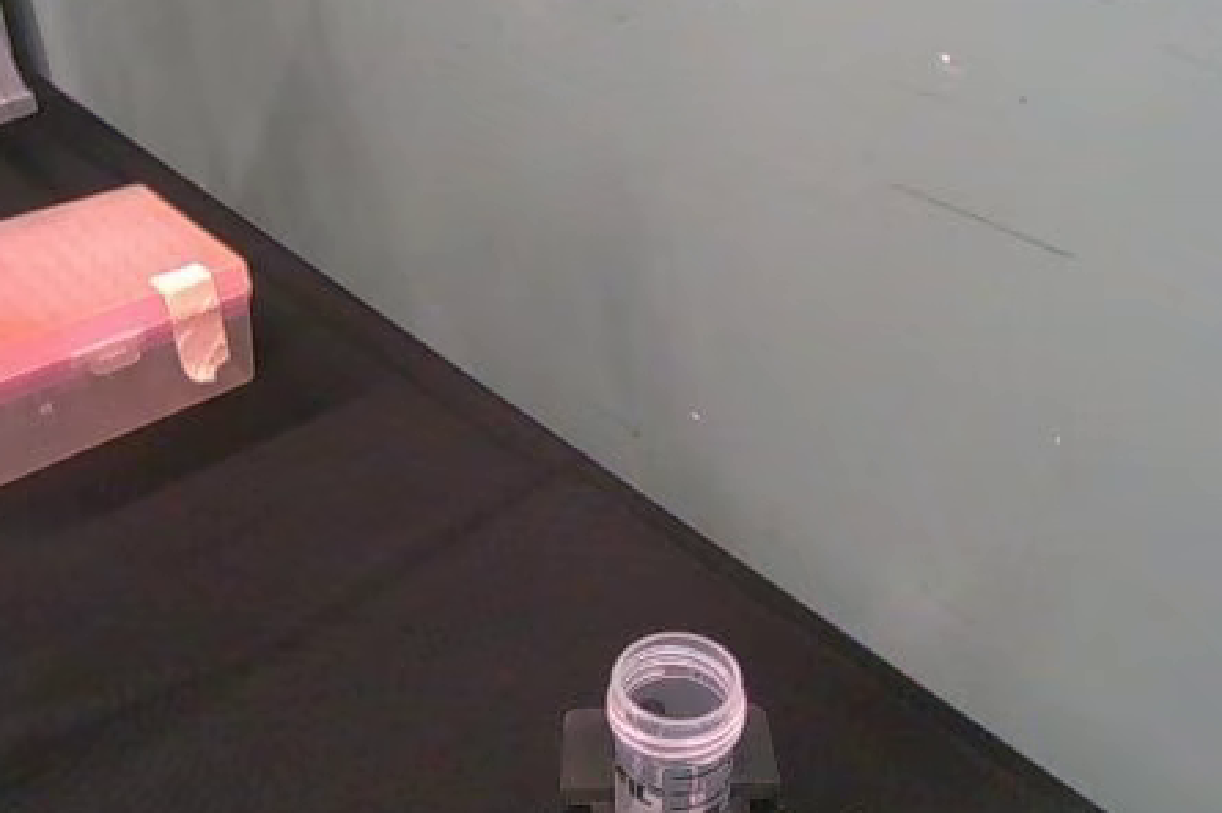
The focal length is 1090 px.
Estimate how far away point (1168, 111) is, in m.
0.548
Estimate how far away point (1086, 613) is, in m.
0.710
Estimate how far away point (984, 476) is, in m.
0.720
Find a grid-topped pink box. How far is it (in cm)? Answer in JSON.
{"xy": [37, 333], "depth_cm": 35.3}
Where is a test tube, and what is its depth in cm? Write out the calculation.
Location: (679, 704)
Edges: (616, 796), (729, 796)
Span in pixels = 729 - 616 = 113 px
Actual span ≈ 1.5 cm
Distance from the camera = focal length × actual span / span in pixels = 1090 × 1.5 / 113 = 14.5 cm
